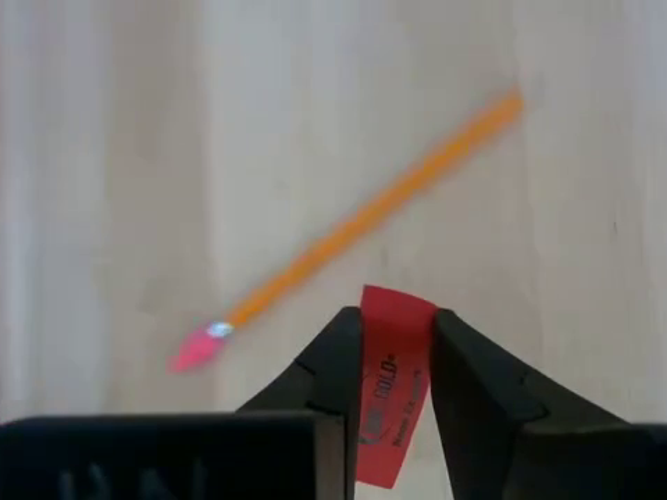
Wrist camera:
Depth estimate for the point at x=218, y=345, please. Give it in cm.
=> Looks like 20 centimeters.
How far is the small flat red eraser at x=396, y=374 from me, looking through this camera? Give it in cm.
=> Its depth is about 10 centimeters.
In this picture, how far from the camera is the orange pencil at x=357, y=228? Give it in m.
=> Its depth is about 0.20 meters.
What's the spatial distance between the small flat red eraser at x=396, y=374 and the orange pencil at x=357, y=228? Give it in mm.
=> Around 100 millimeters, point to point.
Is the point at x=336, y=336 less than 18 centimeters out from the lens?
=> yes
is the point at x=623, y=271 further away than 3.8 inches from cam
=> yes
